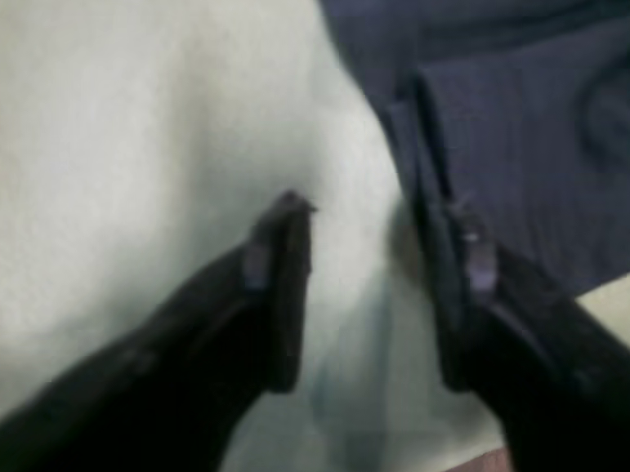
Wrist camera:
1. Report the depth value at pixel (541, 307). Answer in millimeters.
around 69 millimeters
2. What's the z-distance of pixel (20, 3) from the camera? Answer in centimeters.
around 14.0 centimeters
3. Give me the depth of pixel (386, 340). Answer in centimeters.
around 14.3 centimeters
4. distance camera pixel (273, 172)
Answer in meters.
around 0.140 meters
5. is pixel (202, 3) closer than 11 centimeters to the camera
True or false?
false
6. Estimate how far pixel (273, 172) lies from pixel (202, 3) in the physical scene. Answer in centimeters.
around 5.1 centimeters
